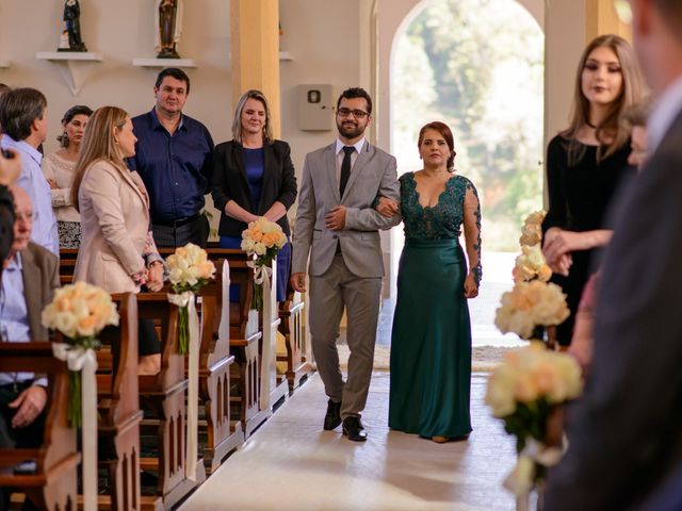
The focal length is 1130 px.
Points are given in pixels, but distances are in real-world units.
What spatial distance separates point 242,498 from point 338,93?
6560 millimetres

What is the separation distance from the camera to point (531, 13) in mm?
17297

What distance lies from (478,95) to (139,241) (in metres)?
21.2

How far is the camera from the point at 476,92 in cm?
2614

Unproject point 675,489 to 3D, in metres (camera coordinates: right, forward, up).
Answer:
(0.37, 1.26, -0.26)

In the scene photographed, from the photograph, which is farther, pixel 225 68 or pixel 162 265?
pixel 225 68

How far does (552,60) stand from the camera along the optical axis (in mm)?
10289

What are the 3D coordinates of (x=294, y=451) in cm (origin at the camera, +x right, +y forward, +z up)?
(-26, 630, -110)

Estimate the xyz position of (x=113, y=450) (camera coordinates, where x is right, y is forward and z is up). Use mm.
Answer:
(-872, 4328, -750)

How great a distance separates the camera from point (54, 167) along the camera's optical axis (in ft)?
26.7

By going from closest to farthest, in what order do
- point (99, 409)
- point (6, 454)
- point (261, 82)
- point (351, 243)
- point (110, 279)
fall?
point (6, 454) < point (99, 409) < point (110, 279) < point (351, 243) < point (261, 82)

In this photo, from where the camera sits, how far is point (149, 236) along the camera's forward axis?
19.5ft

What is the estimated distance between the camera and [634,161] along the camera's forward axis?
12.2 feet

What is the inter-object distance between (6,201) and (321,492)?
260cm

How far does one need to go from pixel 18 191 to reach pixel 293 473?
2723mm

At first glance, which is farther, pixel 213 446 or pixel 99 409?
pixel 213 446

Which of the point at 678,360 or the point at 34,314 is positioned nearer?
the point at 678,360

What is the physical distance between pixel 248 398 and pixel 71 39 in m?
5.62

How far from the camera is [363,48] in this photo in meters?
11.5

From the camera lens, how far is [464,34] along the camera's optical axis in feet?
85.7

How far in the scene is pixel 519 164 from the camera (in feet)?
85.3

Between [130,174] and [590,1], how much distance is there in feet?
14.9

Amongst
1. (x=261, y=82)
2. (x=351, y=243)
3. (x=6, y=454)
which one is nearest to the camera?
(x=6, y=454)
